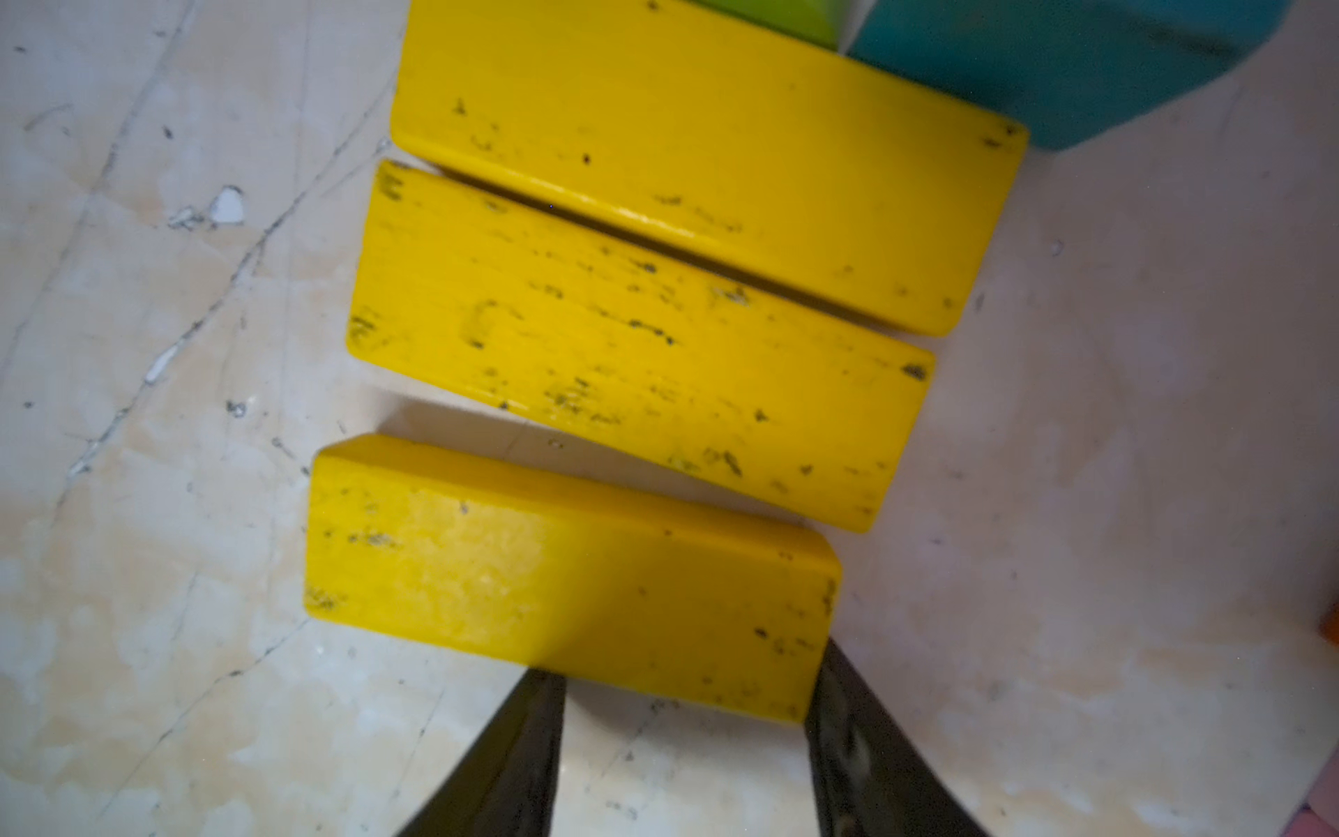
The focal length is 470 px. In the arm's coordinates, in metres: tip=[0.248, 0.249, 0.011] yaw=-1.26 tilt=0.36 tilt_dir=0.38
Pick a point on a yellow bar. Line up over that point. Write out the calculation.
Yellow bar: at (625, 588)
Spot straight below the gripper: (675, 680)
Gap right in the image ~ -0.008 m
Gap up in the image ~ 0.024 m
Image right, in the arm's axes = (cos(yaw), sin(yaw)) = (cos(-1.26), sin(-1.26)) = (0.306, -0.952)
Image up, in the arm's axes = (-sin(yaw), cos(yaw)) = (0.952, 0.306)
Move = gap right * image right + gap up * image up = -0.008 * (0.306, -0.952) + 0.024 * (0.952, 0.306) = (0.020, 0.015) m
Target = tip + move = (0.248, 0.249) + (0.020, 0.015) = (0.268, 0.264) m
Distance to move = sqrt(0.020**2 + 0.015**2) = 0.025 m
Lined up already (within 0.02 m)? 0.025 >= 0.02, so no
